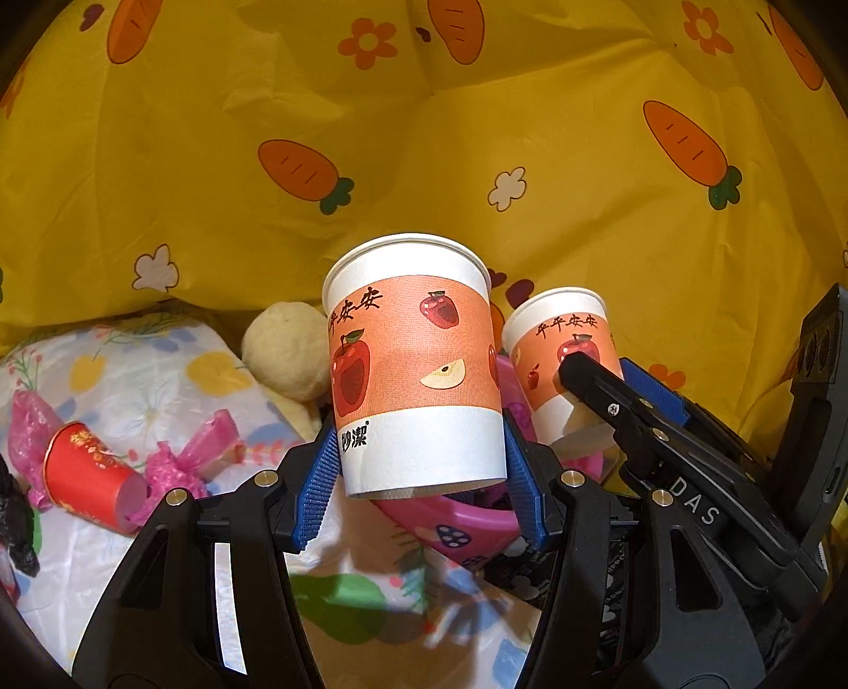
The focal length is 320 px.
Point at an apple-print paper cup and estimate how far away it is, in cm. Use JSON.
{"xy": [413, 357], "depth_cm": 8.9}
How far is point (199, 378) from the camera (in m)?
0.29
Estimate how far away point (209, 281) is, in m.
0.35
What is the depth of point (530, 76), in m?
0.33
